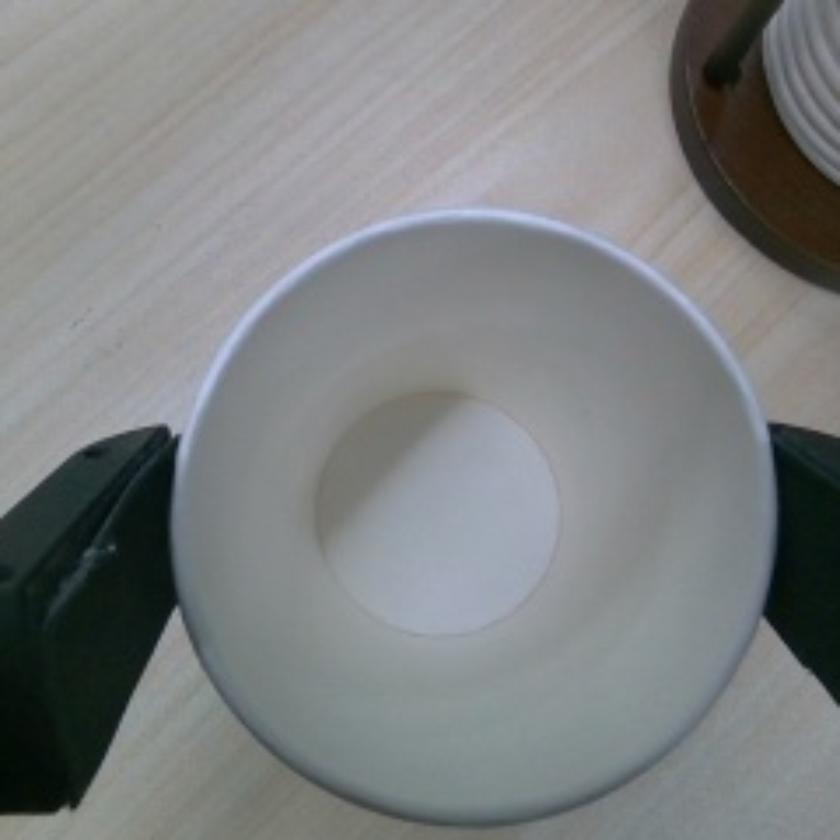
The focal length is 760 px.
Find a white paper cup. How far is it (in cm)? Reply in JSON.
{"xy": [474, 502], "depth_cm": 13.8}
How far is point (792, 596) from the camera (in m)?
0.085
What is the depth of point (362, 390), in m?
0.127
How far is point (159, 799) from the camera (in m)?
0.163
